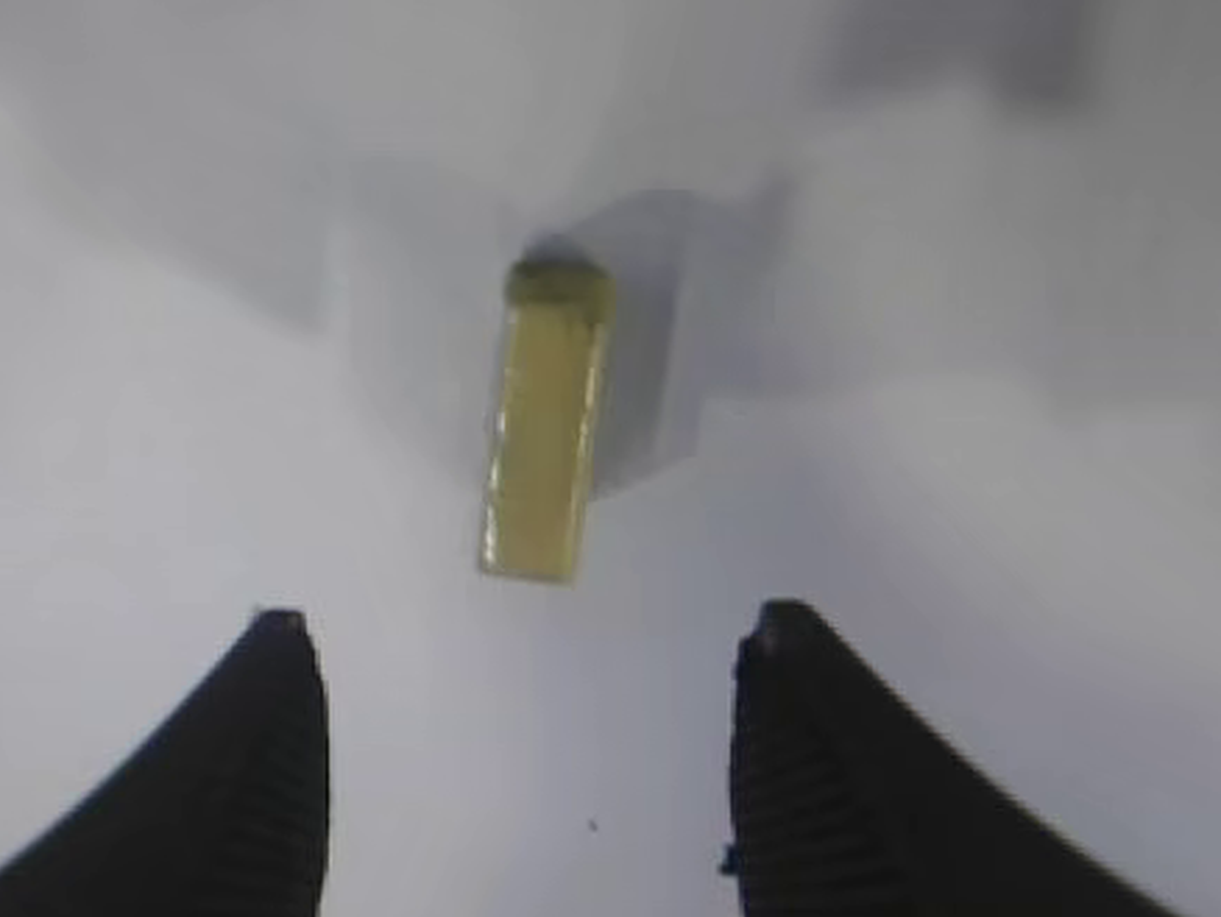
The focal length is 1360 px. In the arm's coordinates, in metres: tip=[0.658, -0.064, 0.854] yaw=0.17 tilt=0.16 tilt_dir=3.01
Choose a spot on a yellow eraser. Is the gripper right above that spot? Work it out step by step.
Yellow eraser: pixel (561, 302)
Going straight down, the gripper lands at: (556, 487)
Gap right in the image ≈ -0.001 m
Gap up in the image ≈ 0.020 m
Image right, in the arm's axes = (cos(yaw), sin(yaw)) = (cos(0.17), sin(0.17)) = (0.986, 0.169)
Image up, in the arm's axes = (-sin(yaw), cos(yaw)) = (-0.169, 0.986)
Move = gap right × image right + gap up × image up = -0.001 × (0.986, 0.169) + 0.020 × (-0.169, 0.986) = (-0.004, 0.020) m
Goal = tip + move = (0.658, -0.064) + (-0.004, 0.020) = (0.654, -0.044) m
Distance to move = √((-0.004)² + 0.020²) = 0.02040 m
Lined up (within 0.02 m)? 0.02040 ≥ 0.02, so no
